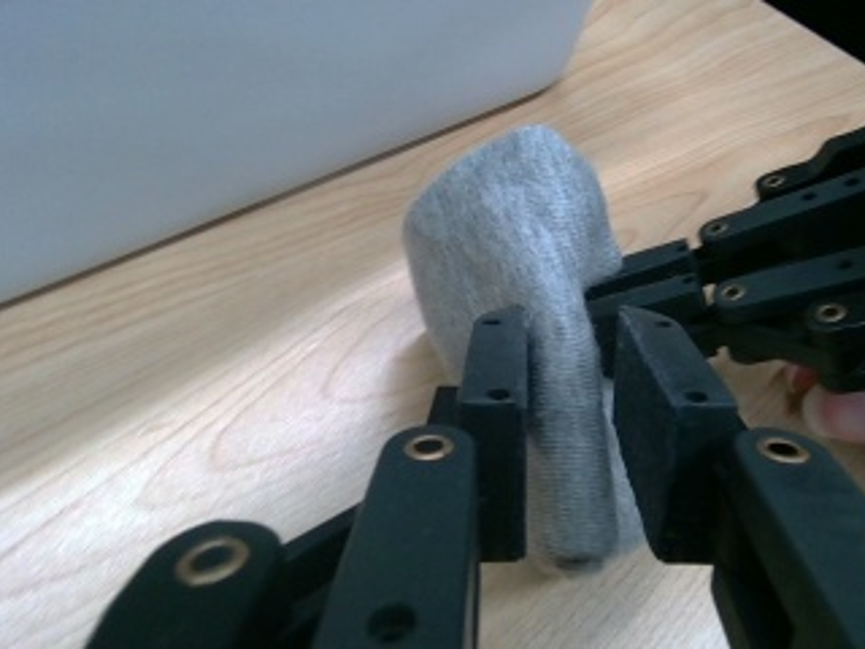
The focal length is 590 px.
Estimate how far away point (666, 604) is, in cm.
13.7
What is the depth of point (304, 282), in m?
0.168
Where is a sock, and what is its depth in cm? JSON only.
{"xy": [517, 231], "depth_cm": 11.8}
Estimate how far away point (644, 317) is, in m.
0.099
